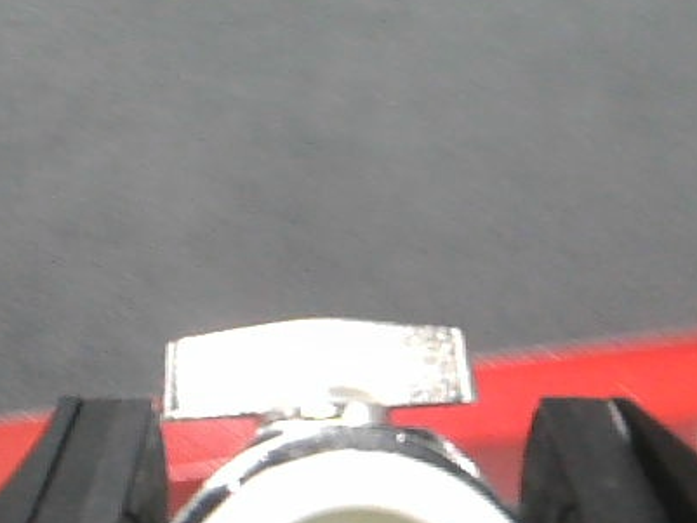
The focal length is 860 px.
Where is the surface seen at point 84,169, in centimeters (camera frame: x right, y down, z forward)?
(-11.7, -4.1, 37.9)

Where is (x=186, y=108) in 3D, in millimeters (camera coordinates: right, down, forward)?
(-76, -72, 401)

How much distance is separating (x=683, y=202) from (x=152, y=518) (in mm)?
323

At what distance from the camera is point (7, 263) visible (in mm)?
350

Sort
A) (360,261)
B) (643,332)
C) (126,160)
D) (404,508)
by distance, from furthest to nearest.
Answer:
(126,160), (360,261), (643,332), (404,508)

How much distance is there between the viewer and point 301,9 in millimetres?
441

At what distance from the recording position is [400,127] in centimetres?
39.4

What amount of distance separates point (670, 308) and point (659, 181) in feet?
0.217

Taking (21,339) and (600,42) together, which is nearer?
(21,339)

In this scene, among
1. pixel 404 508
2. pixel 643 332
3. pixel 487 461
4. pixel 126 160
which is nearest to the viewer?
pixel 404 508

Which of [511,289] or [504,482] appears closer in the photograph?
[504,482]

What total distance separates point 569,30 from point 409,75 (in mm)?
89

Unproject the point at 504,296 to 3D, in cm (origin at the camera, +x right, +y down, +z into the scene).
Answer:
(6.2, 1.4, 34.3)

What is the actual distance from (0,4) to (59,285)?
188mm

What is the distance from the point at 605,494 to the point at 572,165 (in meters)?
0.306

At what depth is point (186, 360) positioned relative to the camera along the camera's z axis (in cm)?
13.0

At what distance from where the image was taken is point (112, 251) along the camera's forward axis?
35.4 centimetres

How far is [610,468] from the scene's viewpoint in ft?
0.318

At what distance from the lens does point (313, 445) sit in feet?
0.313

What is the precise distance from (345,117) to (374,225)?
0.210 feet

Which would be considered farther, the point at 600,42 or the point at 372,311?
the point at 600,42

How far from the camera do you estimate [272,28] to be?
43.3 centimetres

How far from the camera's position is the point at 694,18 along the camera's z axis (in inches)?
17.31
